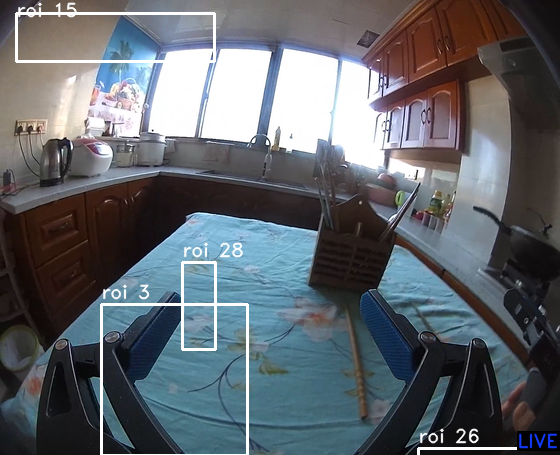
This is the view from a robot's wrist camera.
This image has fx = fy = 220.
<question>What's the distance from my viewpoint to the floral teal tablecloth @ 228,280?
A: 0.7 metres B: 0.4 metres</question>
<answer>B</answer>
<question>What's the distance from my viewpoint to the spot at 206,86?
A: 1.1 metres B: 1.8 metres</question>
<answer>B</answer>
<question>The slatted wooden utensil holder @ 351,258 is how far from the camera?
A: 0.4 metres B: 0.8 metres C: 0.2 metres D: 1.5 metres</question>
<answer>A</answer>
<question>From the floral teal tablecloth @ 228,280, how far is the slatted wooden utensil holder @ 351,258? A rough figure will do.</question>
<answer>0.2 metres</answer>
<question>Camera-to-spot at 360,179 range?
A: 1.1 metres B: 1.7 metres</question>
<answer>B</answer>
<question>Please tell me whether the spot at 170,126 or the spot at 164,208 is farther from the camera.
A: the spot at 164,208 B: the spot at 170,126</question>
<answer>B</answer>
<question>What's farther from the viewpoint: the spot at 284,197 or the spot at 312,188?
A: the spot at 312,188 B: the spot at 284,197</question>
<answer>A</answer>
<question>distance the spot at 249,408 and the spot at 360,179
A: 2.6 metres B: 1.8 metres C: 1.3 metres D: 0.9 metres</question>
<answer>B</answer>
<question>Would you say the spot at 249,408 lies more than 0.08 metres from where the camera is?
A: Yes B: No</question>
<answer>A</answer>
